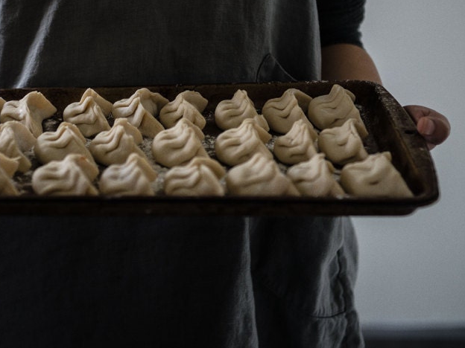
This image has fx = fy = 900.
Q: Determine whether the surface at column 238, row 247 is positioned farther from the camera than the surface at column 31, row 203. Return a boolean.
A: True
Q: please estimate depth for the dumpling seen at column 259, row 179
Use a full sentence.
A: In this image, the depth of the dumpling seen at column 259, row 179 is roughly 71.5 centimeters.
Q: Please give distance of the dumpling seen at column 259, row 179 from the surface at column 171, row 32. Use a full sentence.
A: The 3D distance between the dumpling seen at column 259, row 179 and the surface at column 171, row 32 comes to 17.9 centimeters.
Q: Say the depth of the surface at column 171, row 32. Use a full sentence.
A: The surface at column 171, row 32 lies at roughly 82.1 centimeters from the camera.
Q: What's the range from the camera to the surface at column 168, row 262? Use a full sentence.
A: By my estimate, the surface at column 168, row 262 is 80.8 centimeters from the camera.
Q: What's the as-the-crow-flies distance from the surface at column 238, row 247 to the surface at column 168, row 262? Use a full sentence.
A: Taking depth into account, the surface at column 238, row 247 and the surface at column 168, row 262 are 6.4 centimeters apart.
